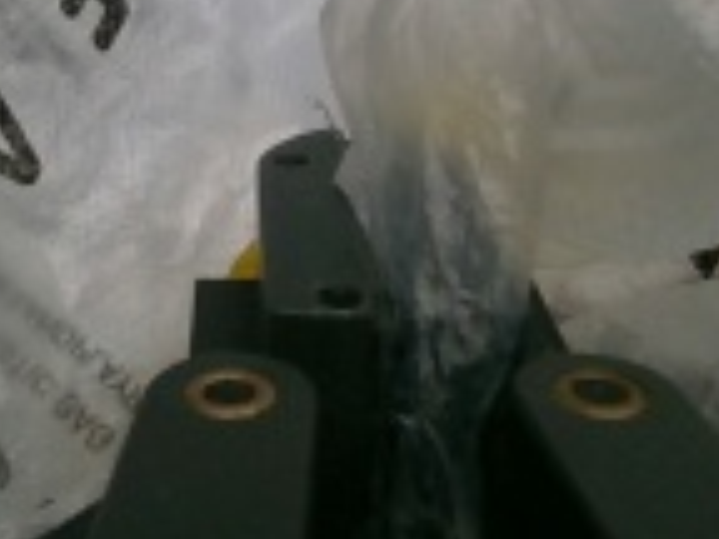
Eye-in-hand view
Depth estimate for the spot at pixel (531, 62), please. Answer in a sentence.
From where the picture was taken, the spot at pixel (531, 62) is about 3.4 inches away.

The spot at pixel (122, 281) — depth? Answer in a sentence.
The spot at pixel (122, 281) lies at roughly 5.6 inches from the camera.

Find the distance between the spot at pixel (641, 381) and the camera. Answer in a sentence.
The spot at pixel (641, 381) is at a depth of 3.1 inches.

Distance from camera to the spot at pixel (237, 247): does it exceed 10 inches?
no

